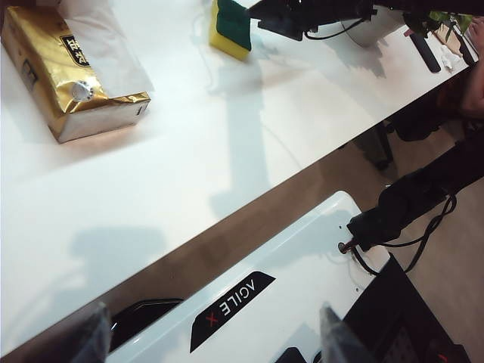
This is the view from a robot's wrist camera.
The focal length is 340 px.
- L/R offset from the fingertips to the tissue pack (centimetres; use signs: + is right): -20
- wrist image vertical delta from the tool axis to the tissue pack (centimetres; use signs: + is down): -3
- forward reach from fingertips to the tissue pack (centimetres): 30
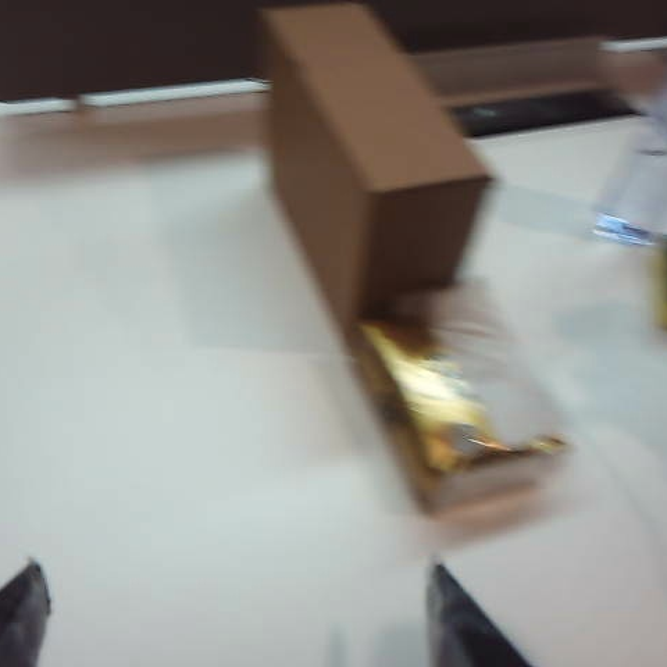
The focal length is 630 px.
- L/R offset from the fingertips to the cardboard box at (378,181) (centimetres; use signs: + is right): 6
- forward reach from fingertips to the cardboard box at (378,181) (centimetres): 34
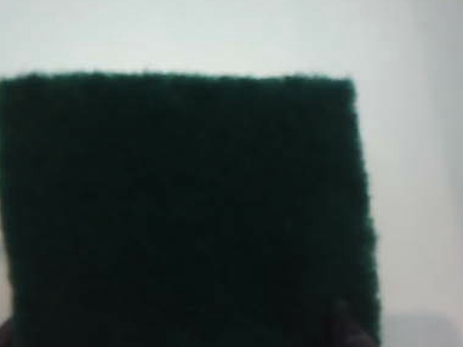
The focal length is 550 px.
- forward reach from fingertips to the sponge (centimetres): 1
